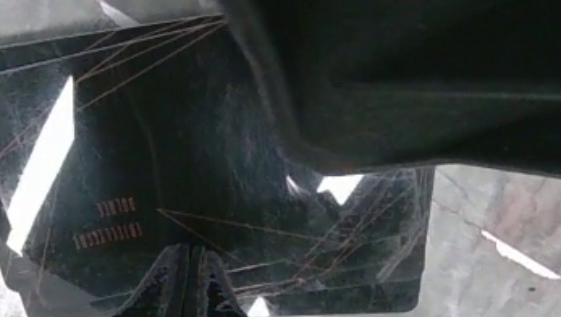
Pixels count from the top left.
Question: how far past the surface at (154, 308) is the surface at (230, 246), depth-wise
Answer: Approx. 50mm.

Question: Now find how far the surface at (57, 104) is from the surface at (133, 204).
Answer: Approx. 26mm.

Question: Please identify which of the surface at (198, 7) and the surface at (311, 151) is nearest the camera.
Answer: The surface at (311, 151).

